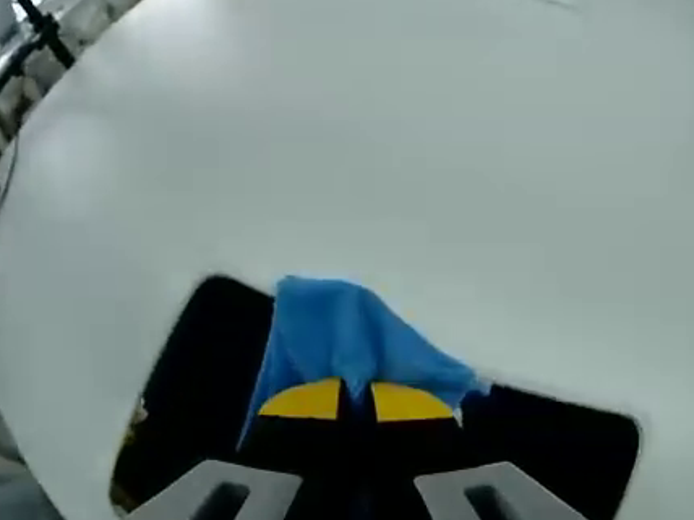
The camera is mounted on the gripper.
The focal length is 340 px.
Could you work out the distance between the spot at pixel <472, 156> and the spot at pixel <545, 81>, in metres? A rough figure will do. 0.10 m
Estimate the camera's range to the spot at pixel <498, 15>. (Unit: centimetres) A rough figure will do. 22 cm
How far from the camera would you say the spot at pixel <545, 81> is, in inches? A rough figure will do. 7 in
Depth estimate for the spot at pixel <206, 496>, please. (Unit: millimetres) 49 mm
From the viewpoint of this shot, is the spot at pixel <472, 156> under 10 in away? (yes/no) yes
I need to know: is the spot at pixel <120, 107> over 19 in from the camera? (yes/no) no
